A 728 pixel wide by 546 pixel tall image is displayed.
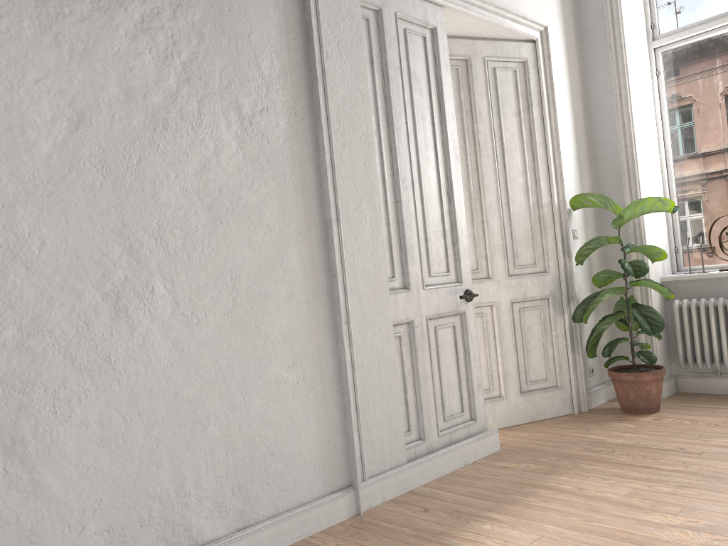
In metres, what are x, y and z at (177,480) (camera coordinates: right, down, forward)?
(-0.74, 0.80, 2.49)

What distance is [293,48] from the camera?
10.1 feet

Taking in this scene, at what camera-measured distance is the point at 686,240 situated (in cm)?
507

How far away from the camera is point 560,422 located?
4496 millimetres

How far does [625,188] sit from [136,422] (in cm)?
413

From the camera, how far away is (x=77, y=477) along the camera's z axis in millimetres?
2235

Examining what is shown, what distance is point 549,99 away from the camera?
15.6 feet

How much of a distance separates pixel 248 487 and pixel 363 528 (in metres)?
0.59

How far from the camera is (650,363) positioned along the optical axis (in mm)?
4420

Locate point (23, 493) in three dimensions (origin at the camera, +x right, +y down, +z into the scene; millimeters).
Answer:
(-1141, 720, 2114)

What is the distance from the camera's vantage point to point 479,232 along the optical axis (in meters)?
4.51

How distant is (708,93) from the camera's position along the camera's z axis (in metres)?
5.03

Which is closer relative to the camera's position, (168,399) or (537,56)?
(168,399)

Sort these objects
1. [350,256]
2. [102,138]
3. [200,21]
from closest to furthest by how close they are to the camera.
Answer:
[102,138] → [200,21] → [350,256]

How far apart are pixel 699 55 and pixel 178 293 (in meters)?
4.64

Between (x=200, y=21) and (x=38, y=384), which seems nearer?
(x=38, y=384)

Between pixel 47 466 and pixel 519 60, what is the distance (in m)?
4.06

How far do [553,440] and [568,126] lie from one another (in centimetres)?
246

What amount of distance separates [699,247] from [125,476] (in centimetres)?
469

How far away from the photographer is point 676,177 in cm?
524

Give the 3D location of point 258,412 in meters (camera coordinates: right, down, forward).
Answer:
(-0.47, 0.59, 2.78)

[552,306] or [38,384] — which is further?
[552,306]

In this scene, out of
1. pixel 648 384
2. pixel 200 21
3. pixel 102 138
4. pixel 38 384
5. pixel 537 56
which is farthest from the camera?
pixel 537 56
